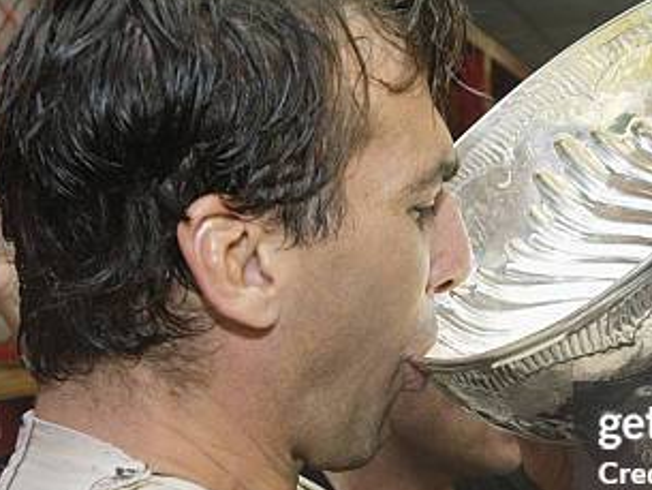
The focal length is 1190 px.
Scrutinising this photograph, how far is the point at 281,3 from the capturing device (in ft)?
1.64

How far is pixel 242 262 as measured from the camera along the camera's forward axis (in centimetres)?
51

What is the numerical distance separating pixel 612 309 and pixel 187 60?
0.64ft

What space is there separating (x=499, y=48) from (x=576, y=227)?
1.38 metres

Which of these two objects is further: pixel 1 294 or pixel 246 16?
pixel 1 294

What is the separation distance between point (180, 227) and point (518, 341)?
15 centimetres

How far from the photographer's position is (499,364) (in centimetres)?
48

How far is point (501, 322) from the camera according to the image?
604mm

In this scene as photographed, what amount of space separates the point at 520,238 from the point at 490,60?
1.39 metres

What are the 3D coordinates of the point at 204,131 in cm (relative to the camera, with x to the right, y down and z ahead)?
(-5, -5, 49)

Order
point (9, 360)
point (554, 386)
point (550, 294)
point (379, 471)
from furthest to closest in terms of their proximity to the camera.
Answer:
point (9, 360)
point (379, 471)
point (550, 294)
point (554, 386)

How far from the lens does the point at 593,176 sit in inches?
25.6

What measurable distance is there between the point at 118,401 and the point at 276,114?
0.15 metres

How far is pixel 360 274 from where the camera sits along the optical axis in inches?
20.4

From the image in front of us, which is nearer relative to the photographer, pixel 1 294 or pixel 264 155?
pixel 264 155

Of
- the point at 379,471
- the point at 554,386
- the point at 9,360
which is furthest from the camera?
the point at 9,360

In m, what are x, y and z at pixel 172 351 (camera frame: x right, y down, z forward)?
(-0.07, 0.05, 0.53)

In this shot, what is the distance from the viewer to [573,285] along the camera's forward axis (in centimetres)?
61

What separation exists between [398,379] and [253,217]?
119 mm

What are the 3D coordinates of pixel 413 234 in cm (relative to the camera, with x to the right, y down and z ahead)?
(4, 0, 53)

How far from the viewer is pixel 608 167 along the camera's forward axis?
0.65 metres

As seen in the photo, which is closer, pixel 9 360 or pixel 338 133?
pixel 338 133

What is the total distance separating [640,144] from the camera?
0.64 m
